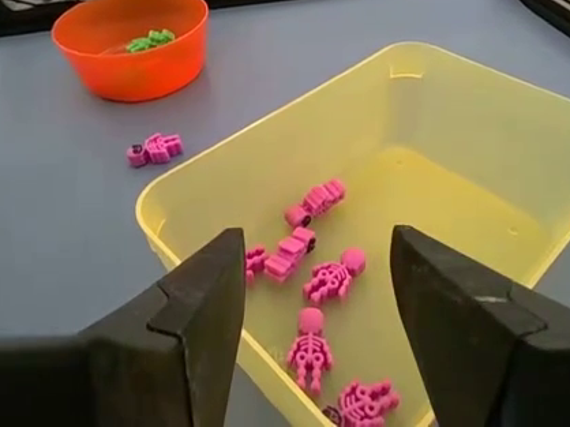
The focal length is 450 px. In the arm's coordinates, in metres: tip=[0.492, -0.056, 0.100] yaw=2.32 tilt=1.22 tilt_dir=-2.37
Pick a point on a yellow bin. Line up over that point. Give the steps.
Yellow bin: at (482, 195)
Going straight down, the gripper lands at: (314, 420)
Gap right in the picture ≈ 0.101 m
Gap up in the picture ≈ 0.115 m
Picture right, in the arm's axes = (cos(yaw), sin(yaw)) = (cos(2.32), sin(2.32)) = (-0.681, 0.732)
Picture up, in the arm's axes = (-sin(yaw), cos(yaw)) = (-0.732, -0.681)
Move = gap right · picture right + gap up · picture up = 0.101 · (-0.681, 0.732) + 0.115 · (-0.732, -0.681) = (-0.153, -0.004) m
Target = tip + move = (0.492, -0.056) + (-0.153, -0.004) = (0.339, -0.060) m
Distance to move = √((-0.153)² + (-0.004)²) = 0.153 m
Lined up already (within 0.02 m)? 0.153 ≥ 0.02, so no
